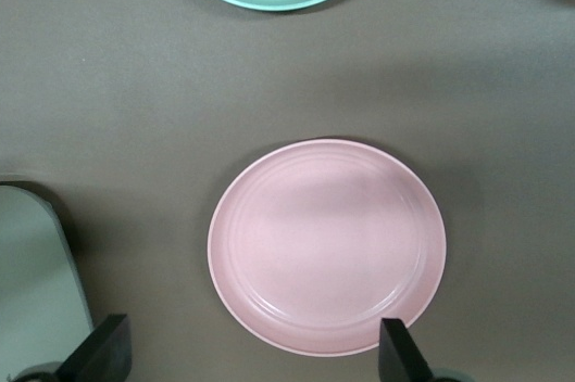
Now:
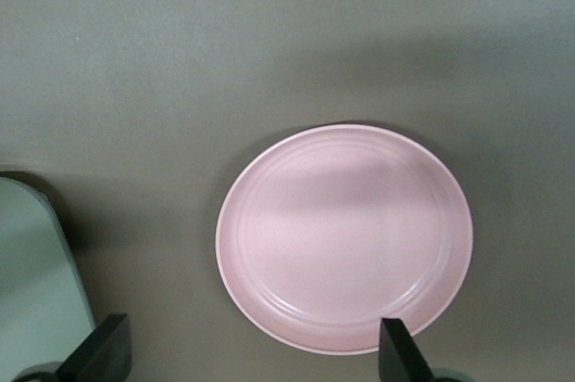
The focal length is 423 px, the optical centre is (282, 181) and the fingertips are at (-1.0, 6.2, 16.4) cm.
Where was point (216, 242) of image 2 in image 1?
[208, 248]
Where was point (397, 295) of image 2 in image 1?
[378, 300]
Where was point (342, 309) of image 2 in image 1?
[327, 313]
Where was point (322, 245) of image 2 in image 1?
[307, 252]
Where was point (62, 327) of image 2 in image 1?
[63, 328]
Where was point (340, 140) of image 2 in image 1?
[323, 154]
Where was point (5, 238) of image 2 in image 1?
[13, 241]
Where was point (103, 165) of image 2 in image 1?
[105, 176]
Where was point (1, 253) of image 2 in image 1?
[8, 255]
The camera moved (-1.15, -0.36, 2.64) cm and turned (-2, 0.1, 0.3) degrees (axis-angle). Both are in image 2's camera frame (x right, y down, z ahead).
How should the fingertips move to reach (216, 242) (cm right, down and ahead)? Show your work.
In image 1: (208, 248)
Lens distortion: small
With the camera's turn undone = (208, 248) rotated by (2, -0.1, -0.3) degrees = (208, 233)
Disparity in y = 233 - 242 = -9 px, too small to triangulate
Depth by eye ~ 33.5 cm
Right of the camera = (x - centre x) * depth / focal length = (216 - 282) * 33.5 / 423 = -5.2 cm
Down from the camera = (y - centre y) * depth / focal length = (242 - 181) * 33.5 / 423 = 4.8 cm
From the fingertips = (right, down, depth) - fingertips = (-5.2, 4.8, 33.5) - (-1.0, 6.2, 16.4) = (-4.2, -1.4, 17.1) cm
Between the fingers? no
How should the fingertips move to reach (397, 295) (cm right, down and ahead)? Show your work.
In image 1: (378, 300)
Lens distortion: small
With the camera's turn undone = (378, 300) rotated by (2, -0.1, -0.3) degrees = (377, 284)
Disparity in x = 377 - 397 = -20 px
Pixels from centre = 377 - 282 = 95 px
Depth = (focal length * move right - pixels from centre * move ahead) / disparity = (423 * (-1.15) - 95 * 2.64) / (-20) = (-486.45 - 250.8) / (-20) = -737.25 / (-20) = 36.9 cm
Right of the camera = (x - centre x) * depth / focal length = (397 - 282) * 36.9 / 423 = 10.0 cm
Down from the camera = (y - centre y) * depth / focal length = (295 - 181) * 36.9 / 423 = 9.9 cm
From the fingertips = (right, down, depth) - fingertips = (10.0, 9.9, 36.9) - (-1.0, 6.2, 16.4) = (11.0, 3.7, 20.5) cm
Between the fingers? no
